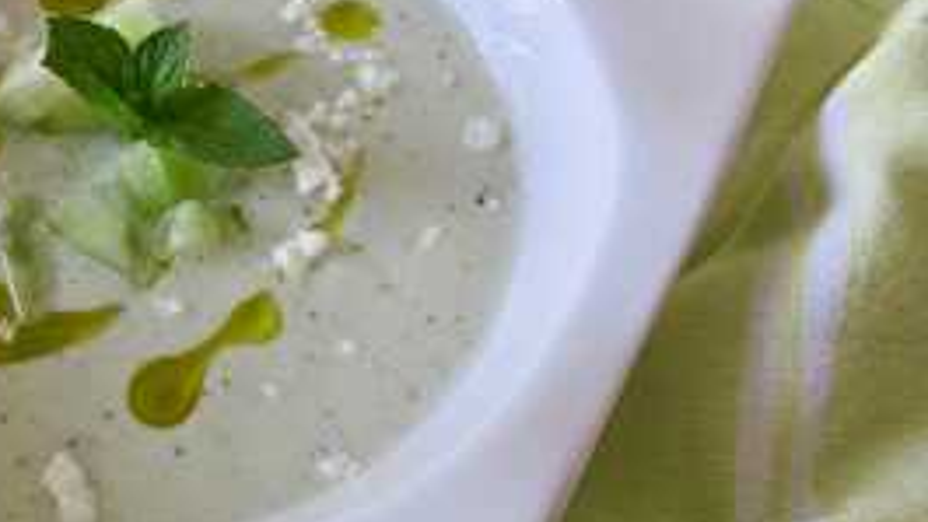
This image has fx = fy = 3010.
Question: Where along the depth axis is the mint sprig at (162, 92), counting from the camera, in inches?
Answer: 17.4 inches

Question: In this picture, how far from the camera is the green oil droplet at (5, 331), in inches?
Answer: 17.2 inches

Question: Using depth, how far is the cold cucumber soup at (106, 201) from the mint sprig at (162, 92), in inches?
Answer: 0.7 inches

